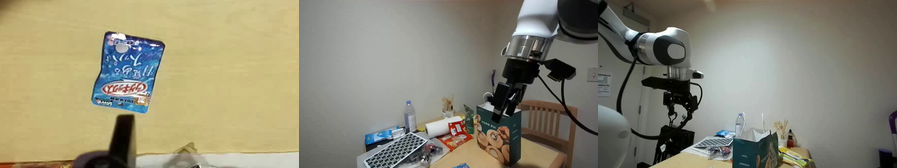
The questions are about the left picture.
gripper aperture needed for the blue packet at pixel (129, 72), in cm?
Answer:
roughly 8.0 cm
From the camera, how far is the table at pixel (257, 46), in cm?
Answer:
roughly 54.3 cm
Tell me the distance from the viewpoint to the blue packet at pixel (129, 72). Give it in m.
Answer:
roughly 0.526 m
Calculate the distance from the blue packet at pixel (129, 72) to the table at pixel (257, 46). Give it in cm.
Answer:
roughly 19.1 cm
